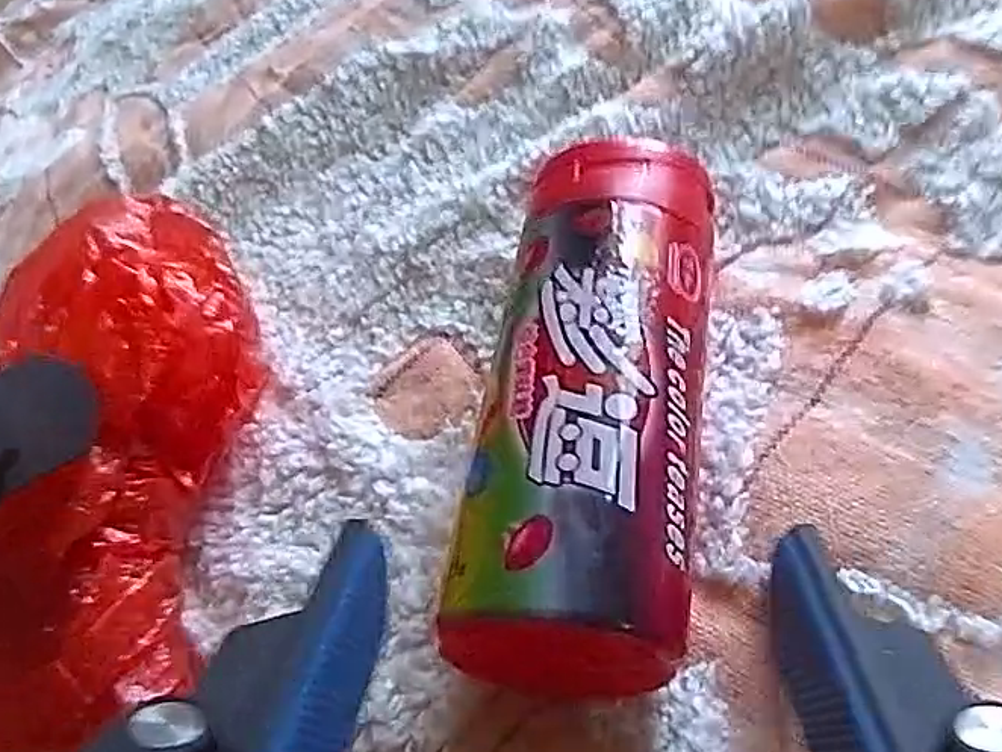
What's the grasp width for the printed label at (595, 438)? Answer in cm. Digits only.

3.0

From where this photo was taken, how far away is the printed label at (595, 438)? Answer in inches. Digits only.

4.9

